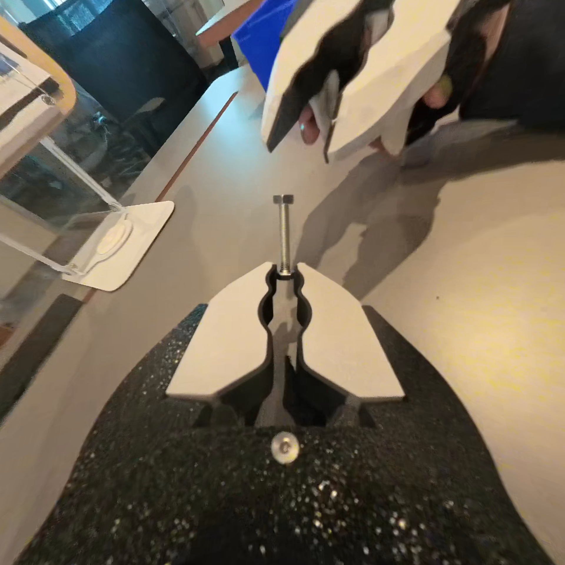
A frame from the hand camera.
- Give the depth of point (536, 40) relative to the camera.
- ~5.6 inches
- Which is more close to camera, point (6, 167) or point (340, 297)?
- Point (340, 297)
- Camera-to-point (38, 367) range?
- ~12.4 inches
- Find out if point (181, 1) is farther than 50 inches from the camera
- Yes
